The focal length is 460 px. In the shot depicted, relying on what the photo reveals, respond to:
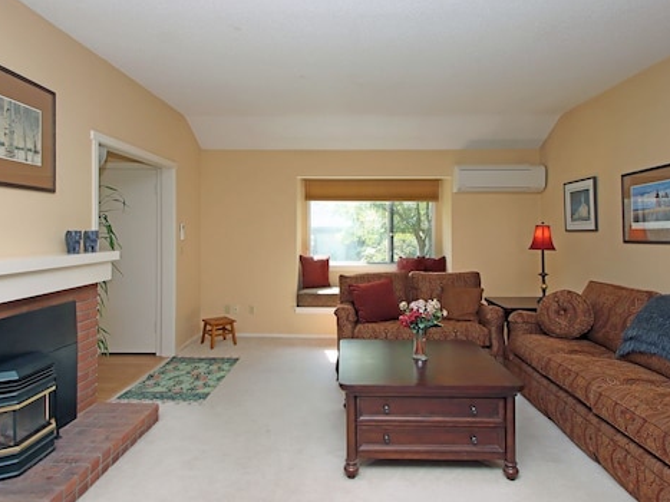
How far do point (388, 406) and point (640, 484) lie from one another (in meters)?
1.21

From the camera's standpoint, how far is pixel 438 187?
20.6 feet

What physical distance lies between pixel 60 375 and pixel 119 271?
2.18 m

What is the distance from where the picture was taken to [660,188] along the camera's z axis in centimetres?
349

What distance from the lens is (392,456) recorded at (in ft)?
8.20

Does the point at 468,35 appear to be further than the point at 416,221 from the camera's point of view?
No

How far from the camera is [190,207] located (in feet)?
17.6

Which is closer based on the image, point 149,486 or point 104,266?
point 149,486

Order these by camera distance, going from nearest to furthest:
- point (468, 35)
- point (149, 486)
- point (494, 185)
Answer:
point (149, 486), point (468, 35), point (494, 185)

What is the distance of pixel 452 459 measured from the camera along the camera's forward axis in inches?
99.0

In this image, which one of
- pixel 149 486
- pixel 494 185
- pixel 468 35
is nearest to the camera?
pixel 149 486

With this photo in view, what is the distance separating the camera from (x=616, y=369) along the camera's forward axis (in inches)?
112

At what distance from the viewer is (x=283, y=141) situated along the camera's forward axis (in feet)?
18.2

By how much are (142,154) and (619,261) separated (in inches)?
167

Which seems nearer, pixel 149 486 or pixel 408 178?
pixel 149 486

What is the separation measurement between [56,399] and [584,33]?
3.93 meters

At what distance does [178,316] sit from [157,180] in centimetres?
147

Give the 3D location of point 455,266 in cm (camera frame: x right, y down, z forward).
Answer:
(149, 18, 574)

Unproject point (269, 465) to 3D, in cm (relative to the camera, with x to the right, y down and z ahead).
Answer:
(-37, 119, 260)

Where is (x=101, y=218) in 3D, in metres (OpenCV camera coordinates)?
(-2.15, -0.30, 4.23)

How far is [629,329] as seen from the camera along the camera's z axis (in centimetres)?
314

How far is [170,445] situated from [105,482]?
461 millimetres

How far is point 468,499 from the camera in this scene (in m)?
2.27
